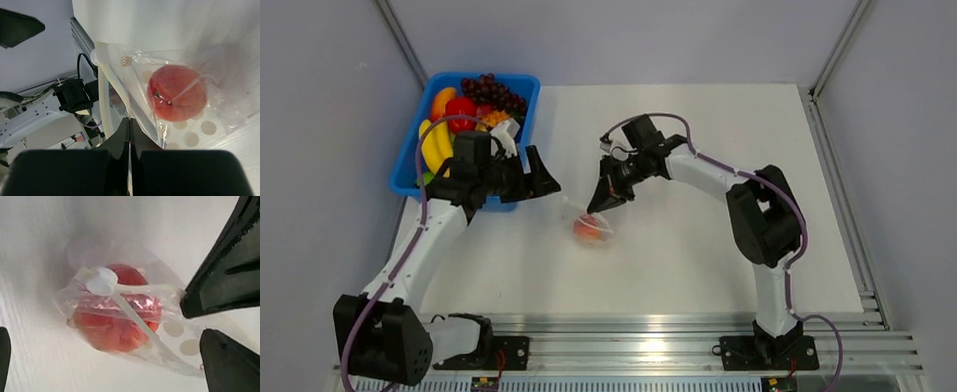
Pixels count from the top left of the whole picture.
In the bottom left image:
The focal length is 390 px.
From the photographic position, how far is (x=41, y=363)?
1.036 feet

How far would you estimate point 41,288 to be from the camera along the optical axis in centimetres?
30.8

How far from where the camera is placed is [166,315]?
256 mm

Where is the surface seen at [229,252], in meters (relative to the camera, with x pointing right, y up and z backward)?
(0.056, 0.023, -0.224)

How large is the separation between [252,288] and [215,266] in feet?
0.087

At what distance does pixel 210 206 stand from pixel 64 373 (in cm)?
22.0

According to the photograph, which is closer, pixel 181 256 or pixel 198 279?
pixel 198 279

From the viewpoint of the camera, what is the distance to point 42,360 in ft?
1.037

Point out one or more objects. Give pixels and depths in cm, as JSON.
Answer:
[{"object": "fruit", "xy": [111, 317], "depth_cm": 26.0}]

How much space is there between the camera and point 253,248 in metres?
0.224

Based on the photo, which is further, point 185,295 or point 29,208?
point 29,208

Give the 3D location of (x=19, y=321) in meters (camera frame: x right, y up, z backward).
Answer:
(-0.086, -0.021, -0.301)

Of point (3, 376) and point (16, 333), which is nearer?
point (3, 376)

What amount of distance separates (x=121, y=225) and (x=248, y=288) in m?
0.146

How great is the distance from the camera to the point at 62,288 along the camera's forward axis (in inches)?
12.30

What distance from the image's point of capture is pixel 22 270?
298 mm

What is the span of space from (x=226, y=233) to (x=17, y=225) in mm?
154

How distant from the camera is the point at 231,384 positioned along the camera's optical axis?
0.118 meters
